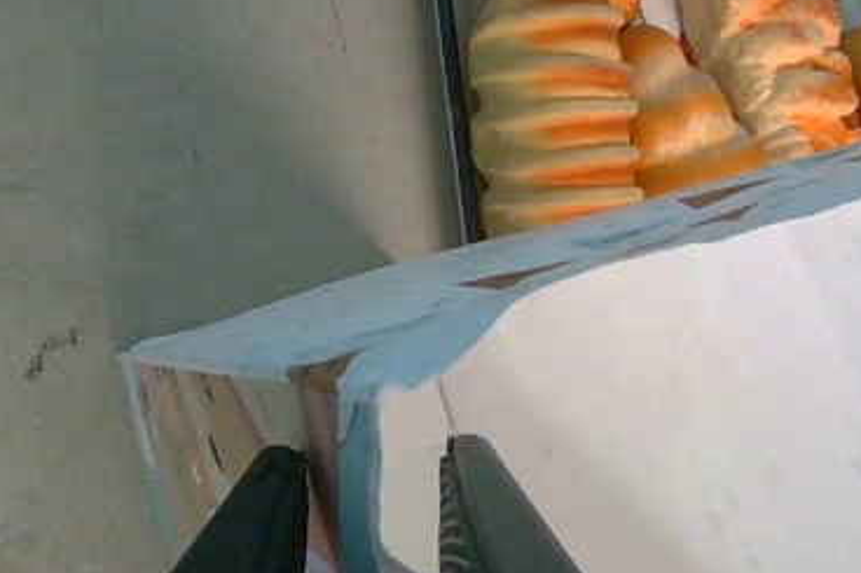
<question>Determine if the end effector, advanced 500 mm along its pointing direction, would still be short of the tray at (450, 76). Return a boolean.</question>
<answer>false</answer>
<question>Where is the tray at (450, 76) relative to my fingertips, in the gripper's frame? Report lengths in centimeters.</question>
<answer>right 3.0, down 5.8, forward 26.8</answer>
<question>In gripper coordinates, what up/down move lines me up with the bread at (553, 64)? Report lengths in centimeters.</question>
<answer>down 4.4</answer>
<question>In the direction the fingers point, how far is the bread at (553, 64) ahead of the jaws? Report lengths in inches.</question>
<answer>9.6</answer>
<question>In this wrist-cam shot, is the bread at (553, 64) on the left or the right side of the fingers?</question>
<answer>right</answer>
